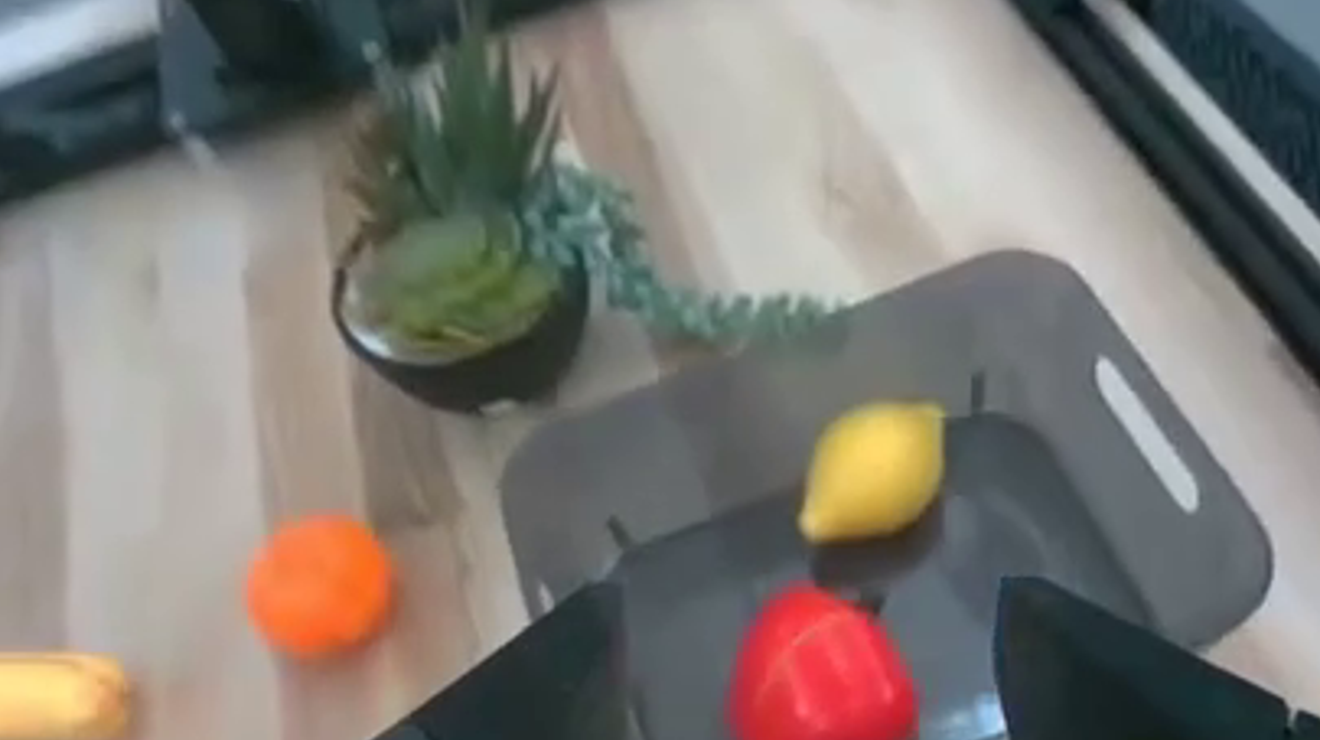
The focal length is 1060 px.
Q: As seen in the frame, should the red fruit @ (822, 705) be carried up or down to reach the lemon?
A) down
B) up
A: B)
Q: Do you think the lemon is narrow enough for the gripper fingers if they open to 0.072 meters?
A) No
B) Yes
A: B)
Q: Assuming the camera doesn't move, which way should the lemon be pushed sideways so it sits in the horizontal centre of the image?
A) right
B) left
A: B)
